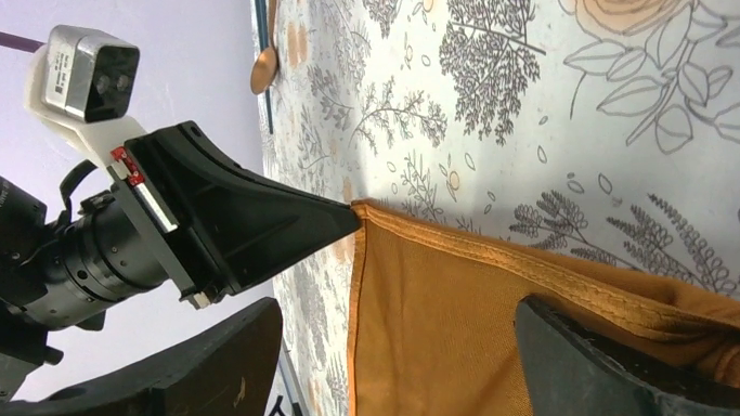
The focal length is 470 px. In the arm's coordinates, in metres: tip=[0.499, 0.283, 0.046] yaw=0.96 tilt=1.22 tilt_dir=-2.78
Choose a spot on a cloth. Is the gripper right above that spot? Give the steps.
Cloth: at (442, 281)
Spot straight below the gripper: (497, 284)
Gap right in the picture ~ -0.038 m
Gap up in the picture ~ -0.013 m
Picture right, in the arm's axes = (cos(yaw), sin(yaw)) = (cos(0.96), sin(0.96)) = (0.574, 0.819)
Picture up, in the arm's axes = (-sin(yaw), cos(yaw)) = (-0.819, 0.574)
Move = gap right * picture right + gap up * picture up = -0.038 * (0.574, 0.819) + (-0.013) * (-0.819, 0.574) = (-0.011, -0.039) m
New position = tip + move = (0.499, 0.283) + (-0.011, -0.039) = (0.488, 0.244) m
Length of the move = sqrt((-0.011)**2 + (-0.039)**2) = 0.041 m
Lined up (within 0.02 m)? 0.041 >= 0.02, so no
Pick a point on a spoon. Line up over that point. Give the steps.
Spoon: at (267, 61)
Spot straight below the gripper: (497, 284)
Gap right in the picture ~ -0.393 m
Gap up in the picture ~ 0.095 m
Picture right, in the arm's axes = (cos(yaw), sin(yaw)) = (cos(0.96), sin(0.96)) = (0.574, 0.819)
Picture up, in the arm's axes = (-sin(yaw), cos(yaw)) = (-0.819, 0.574)
Move = gap right * picture right + gap up * picture up = -0.393 * (0.574, 0.819) + 0.095 * (-0.819, 0.574) = (-0.303, -0.267) m
New position = tip + move = (0.499, 0.283) + (-0.303, -0.267) = (0.196, 0.016) m
Length of the move = sqrt((-0.303)**2 + (-0.267)**2) = 0.404 m
Lined up to begin with (within 0.02 m)? 0.404 >= 0.02, so no
